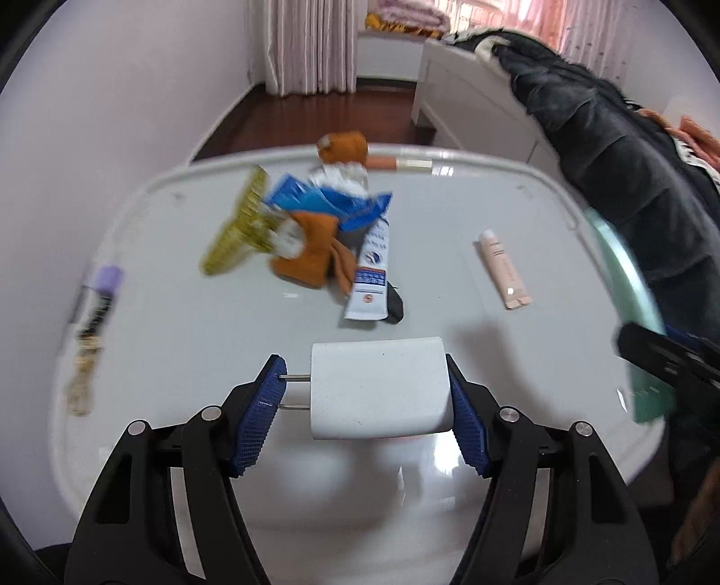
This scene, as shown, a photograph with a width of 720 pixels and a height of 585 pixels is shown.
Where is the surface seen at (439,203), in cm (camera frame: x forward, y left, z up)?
(28.8, -8.6, 10.0)

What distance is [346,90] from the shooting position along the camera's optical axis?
145.3 centimetres

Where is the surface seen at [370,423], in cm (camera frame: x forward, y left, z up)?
(8.9, -0.3, -4.5)

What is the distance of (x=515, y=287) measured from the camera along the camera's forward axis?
0.232 metres

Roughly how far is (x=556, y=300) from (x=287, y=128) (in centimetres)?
135.6

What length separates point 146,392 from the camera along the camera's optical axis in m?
0.156

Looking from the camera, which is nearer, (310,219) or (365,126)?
(310,219)

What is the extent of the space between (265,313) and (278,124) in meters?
1.354

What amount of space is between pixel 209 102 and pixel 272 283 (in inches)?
46.30

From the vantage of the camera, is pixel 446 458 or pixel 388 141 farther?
pixel 388 141

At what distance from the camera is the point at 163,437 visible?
0.203 feet

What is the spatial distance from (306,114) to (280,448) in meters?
1.552

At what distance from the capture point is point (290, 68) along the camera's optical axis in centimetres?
124.9

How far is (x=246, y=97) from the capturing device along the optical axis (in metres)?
1.230

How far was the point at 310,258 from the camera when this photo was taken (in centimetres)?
20.9

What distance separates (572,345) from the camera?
0.662 feet

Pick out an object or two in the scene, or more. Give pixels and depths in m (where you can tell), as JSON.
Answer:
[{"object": "grey table", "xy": [450, 279], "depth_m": 0.232}, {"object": "keychain", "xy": [96, 316]}, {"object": "pink tube", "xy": [501, 267], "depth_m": 0.239}, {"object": "white plug adapter", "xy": [377, 389], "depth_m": 0.093}, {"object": "yellow-green clip", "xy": [238, 224], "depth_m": 0.218}, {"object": "pen-like stick", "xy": [405, 162], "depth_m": 0.311}]

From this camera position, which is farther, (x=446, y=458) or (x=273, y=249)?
(x=273, y=249)
